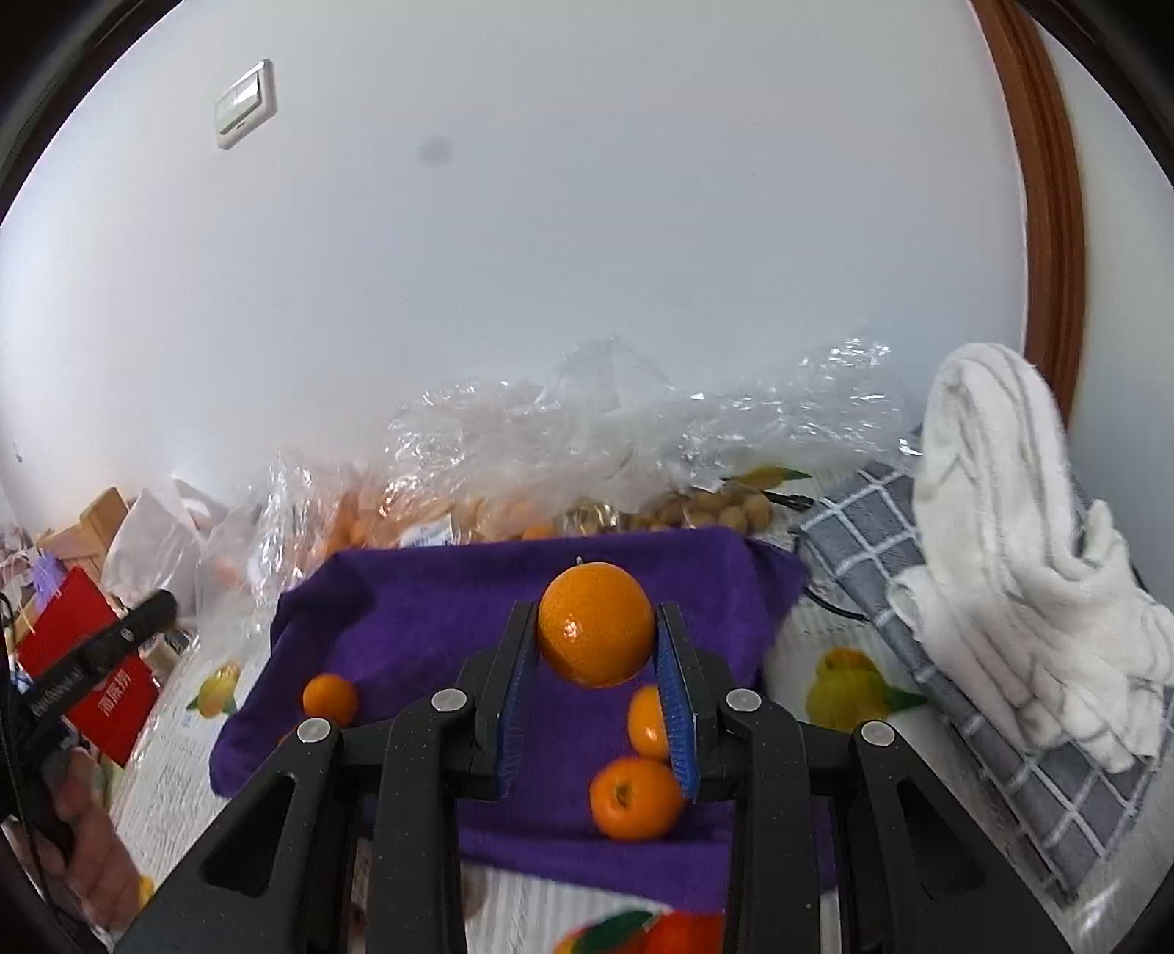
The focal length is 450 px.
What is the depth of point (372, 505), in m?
0.365
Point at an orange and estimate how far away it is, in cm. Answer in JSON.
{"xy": [596, 627], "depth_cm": 10.3}
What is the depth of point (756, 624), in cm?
22.7
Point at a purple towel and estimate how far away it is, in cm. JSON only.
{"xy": [393, 621], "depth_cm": 31.9}
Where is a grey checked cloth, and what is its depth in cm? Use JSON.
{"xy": [874, 534], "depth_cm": 25.1}
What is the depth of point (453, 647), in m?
0.289
